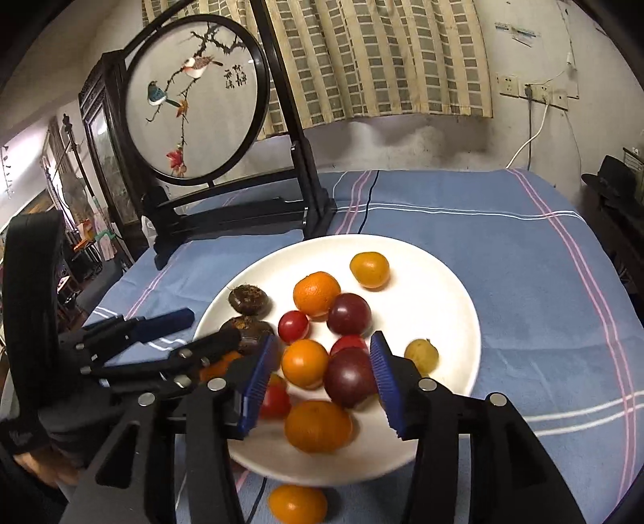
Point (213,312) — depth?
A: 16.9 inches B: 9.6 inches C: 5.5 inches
B
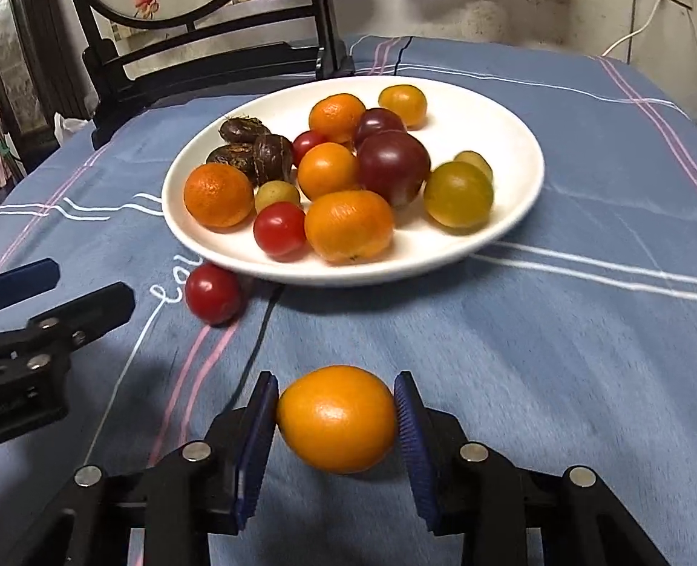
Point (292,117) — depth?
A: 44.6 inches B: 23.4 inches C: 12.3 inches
C
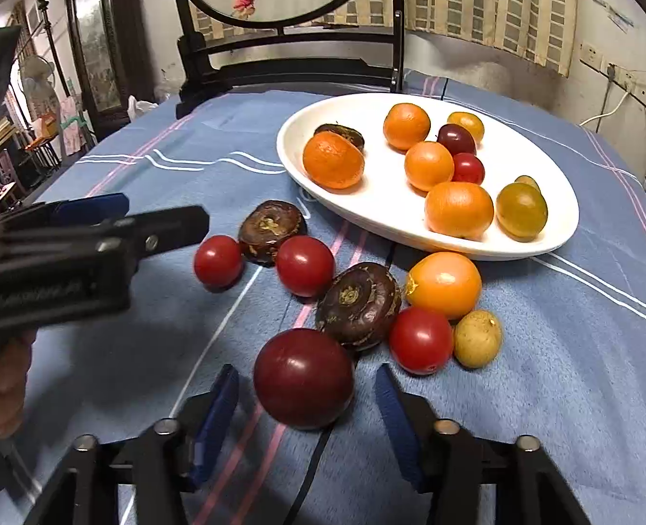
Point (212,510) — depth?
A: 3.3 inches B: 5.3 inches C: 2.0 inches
A
